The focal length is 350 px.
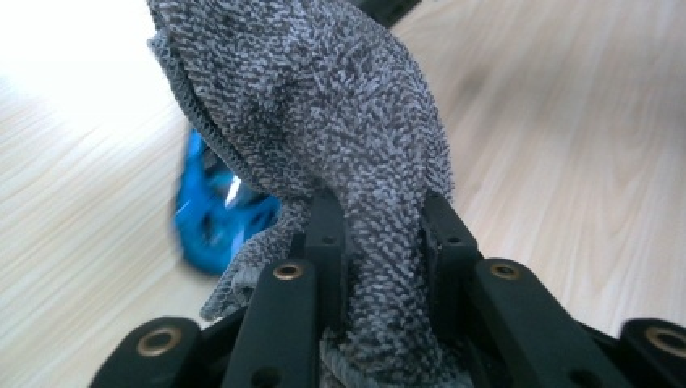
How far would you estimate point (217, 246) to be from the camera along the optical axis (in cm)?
16.6

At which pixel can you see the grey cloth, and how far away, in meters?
(356,162), 0.080 meters

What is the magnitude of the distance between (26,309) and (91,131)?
4.27 inches

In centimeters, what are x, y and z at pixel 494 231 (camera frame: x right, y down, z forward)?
(8.8, 2.2, 20.4)

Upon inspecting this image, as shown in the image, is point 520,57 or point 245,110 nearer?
point 245,110

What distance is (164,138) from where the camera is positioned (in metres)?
0.219

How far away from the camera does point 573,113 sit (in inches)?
10.38

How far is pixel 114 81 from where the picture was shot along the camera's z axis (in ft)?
0.791

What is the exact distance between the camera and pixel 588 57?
305 millimetres

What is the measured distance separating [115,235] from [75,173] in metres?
0.051

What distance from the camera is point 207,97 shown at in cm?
8.5

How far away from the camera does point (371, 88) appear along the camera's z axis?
82mm

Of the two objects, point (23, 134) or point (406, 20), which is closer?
point (23, 134)

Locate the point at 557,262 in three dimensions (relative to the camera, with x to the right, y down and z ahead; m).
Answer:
(0.121, 0.039, 0.197)

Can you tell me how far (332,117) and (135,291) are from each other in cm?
14.9

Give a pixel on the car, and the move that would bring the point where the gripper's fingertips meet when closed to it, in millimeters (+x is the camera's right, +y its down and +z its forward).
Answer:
(212,212), offset (-73, 1, 57)

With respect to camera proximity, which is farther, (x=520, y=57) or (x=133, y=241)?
(x=520, y=57)

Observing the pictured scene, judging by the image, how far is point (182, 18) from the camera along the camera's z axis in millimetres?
81

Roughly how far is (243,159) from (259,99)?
19 mm
